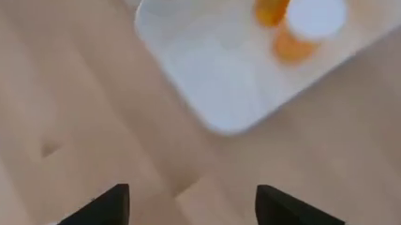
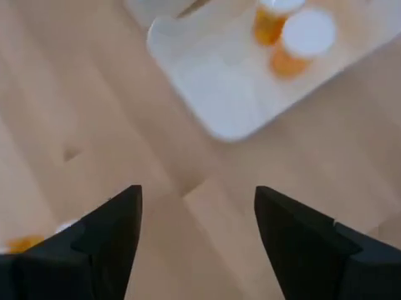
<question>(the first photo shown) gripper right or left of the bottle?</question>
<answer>left</answer>
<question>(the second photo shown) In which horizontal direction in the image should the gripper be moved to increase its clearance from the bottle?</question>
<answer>left</answer>
